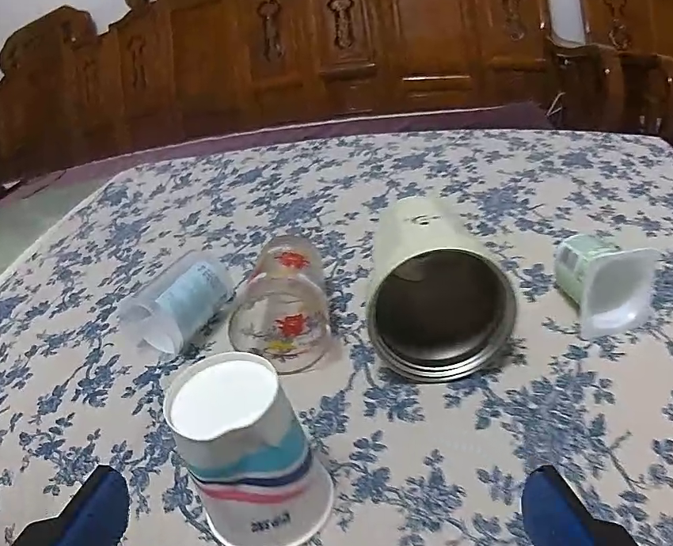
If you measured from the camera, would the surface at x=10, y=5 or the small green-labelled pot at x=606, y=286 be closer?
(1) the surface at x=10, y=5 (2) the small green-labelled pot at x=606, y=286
(2) the small green-labelled pot at x=606, y=286
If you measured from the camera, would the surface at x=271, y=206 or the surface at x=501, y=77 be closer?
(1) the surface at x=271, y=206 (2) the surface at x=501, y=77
(1) the surface at x=271, y=206
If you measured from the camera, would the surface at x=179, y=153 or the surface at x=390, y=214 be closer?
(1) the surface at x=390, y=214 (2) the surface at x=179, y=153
(1) the surface at x=390, y=214
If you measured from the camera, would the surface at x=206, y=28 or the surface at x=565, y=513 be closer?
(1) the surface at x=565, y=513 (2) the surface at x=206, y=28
(1) the surface at x=565, y=513
